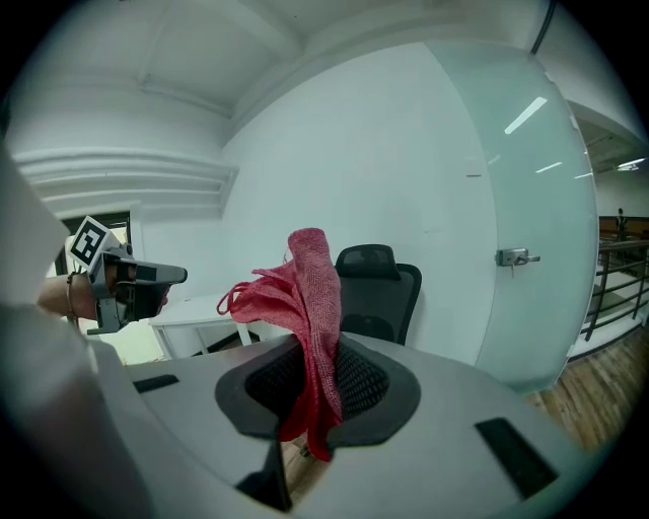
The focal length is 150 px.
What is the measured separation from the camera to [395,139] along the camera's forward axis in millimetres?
710

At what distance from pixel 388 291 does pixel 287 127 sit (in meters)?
1.467

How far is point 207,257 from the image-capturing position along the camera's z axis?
5.287ft

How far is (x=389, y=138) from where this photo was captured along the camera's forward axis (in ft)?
2.379

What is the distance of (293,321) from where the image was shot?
98 millimetres

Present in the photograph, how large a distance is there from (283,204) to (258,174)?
47.4cm

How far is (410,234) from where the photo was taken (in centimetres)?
77.2

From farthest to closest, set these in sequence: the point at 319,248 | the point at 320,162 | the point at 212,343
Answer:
the point at 212,343 → the point at 320,162 → the point at 319,248

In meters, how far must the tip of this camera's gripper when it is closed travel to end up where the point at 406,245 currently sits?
0.829

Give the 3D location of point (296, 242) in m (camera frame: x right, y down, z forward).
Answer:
(-0.020, -0.010, 0.105)

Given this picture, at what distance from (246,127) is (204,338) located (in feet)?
7.822

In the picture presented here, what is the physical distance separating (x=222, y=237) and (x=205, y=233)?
0.746 feet

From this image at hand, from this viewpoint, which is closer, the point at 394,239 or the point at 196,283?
the point at 394,239

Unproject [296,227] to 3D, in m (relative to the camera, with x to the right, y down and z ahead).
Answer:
(-0.217, -0.223, 1.140)

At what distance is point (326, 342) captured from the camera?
8.4 cm

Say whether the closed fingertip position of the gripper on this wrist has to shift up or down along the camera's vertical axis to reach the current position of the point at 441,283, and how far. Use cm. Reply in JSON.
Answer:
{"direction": "down", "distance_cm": 9.2}

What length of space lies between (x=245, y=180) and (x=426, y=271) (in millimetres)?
1736

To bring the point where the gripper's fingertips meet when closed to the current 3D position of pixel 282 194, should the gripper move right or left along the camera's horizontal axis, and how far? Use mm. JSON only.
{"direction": "left", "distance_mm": 339}

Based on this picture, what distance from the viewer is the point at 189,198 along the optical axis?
137.2 centimetres

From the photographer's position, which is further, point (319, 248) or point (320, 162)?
point (320, 162)

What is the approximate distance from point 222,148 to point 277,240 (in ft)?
5.498

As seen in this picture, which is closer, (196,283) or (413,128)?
(413,128)

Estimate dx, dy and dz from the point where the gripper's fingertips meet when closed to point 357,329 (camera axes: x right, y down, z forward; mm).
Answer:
(192, 367, 714)

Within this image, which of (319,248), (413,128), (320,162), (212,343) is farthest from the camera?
(212,343)

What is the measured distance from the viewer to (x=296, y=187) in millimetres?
1088

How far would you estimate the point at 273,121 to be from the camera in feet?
3.674

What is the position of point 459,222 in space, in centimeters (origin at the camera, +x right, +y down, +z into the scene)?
(69.5, -17.8, 63.2)
